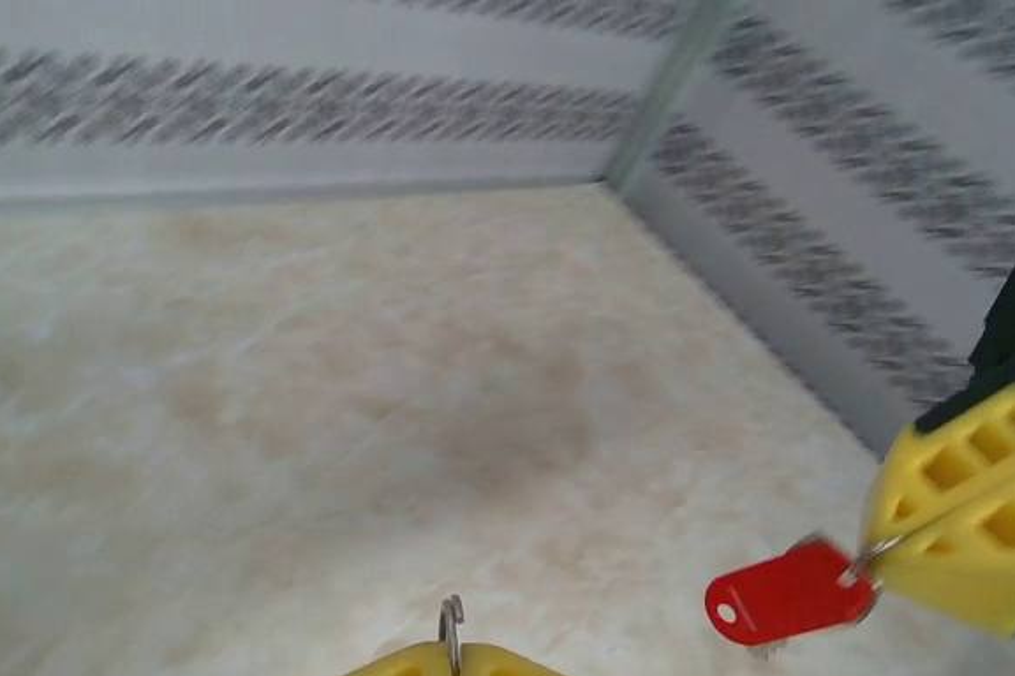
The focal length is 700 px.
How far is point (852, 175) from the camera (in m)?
0.75
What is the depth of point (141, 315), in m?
0.51
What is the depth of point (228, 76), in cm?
57.7
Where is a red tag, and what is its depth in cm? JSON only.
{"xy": [804, 590], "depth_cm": 18.8}
